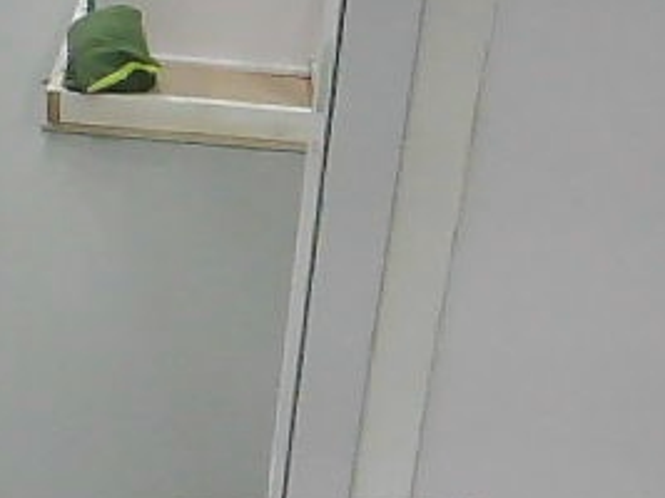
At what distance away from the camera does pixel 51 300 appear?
1987 millimetres

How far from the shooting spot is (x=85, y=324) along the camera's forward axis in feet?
6.322

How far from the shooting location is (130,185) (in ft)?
7.906

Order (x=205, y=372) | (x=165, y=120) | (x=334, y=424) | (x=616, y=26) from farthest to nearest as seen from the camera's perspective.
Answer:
1. (x=165, y=120)
2. (x=205, y=372)
3. (x=334, y=424)
4. (x=616, y=26)

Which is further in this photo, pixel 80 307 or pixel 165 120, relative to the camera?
pixel 165 120

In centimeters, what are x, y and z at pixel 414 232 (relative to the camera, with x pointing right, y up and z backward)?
(3.8, 0.7, -57.1)

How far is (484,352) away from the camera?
0.590 meters

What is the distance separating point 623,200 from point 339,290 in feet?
0.446

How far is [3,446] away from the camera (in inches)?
64.11

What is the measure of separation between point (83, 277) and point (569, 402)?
1.553 metres

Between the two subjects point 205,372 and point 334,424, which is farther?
point 205,372

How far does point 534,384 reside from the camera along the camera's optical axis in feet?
1.965

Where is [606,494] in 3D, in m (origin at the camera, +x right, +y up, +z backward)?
(0.139, -0.124, -0.625)

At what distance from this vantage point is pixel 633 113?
550mm

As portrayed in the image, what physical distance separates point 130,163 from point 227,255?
1.409 feet

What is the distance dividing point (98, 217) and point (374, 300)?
175.5cm

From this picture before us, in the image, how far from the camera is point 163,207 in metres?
2.344

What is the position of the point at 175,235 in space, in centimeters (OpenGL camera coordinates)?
(-28.2, 2.4, -224.2)

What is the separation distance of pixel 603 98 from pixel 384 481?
0.215 meters

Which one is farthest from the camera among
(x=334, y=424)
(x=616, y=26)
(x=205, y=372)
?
(x=205, y=372)

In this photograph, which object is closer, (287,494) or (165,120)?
(287,494)

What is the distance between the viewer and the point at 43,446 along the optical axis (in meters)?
1.637

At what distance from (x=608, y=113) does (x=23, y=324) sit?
149.5 cm
